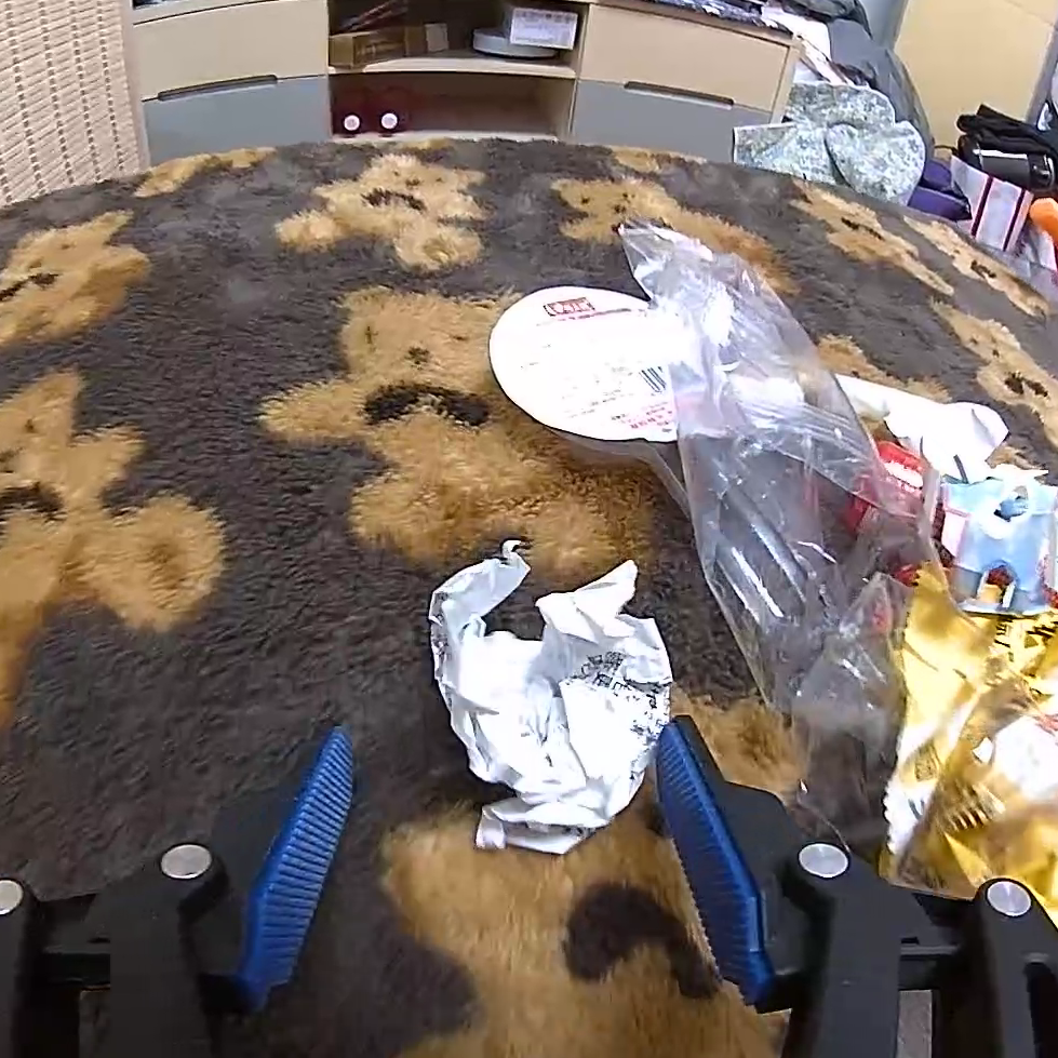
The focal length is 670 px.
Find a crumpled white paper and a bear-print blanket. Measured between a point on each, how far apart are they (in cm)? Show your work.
Crumpled white paper: pixel (549, 707), depth ≈ 12.5 cm
Bear-print blanket: pixel (77, 518), depth ≈ 15.5 cm
Difference in the image plane ≈ 13.3 cm
Depth difference = 15.5 − 12.5 = 3.0 cm
Straight-line distance = √(difference in the image plane² + depth difference²) = √(13.3² + 3.0²) = 13.6 cm
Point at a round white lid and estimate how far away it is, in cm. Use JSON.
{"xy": [585, 366], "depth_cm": 18.4}
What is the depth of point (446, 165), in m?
0.318
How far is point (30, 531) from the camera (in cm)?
15.1
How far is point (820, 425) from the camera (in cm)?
12.3
